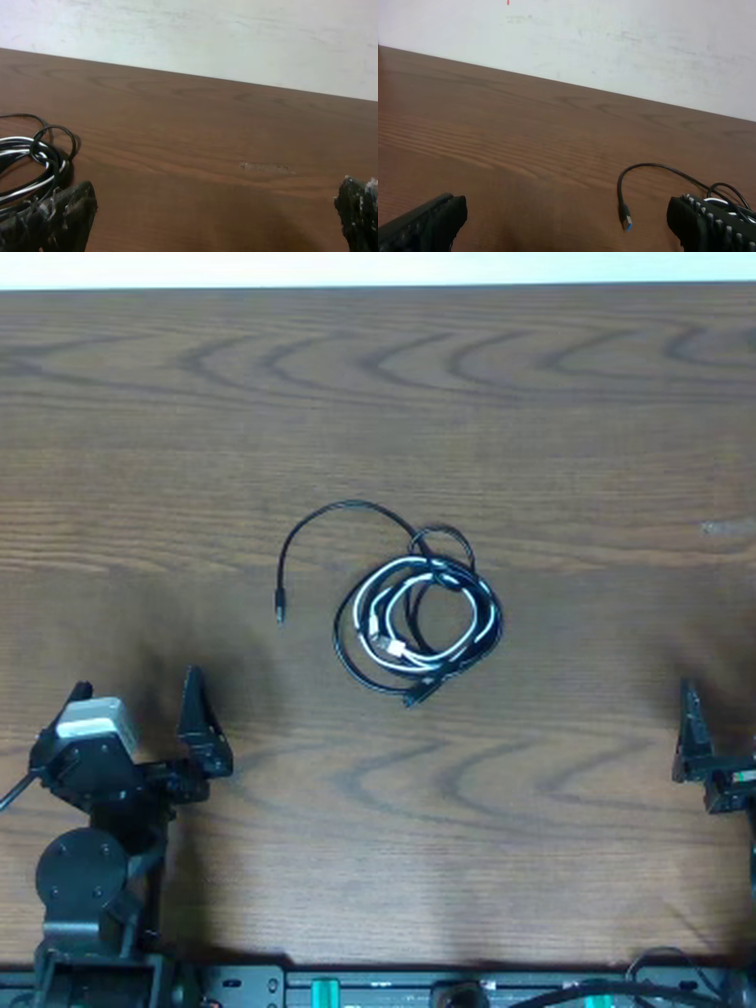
How far across, left or right, is the coil at (20, 166) from the jaws? Report lengths in centimeters. Round it. Number only. Use signs: + is right. -25
how far is the coil at (20, 166) in front of gripper along the direction its pointing
Report lengths in centimeters. Round it. Number only. 18
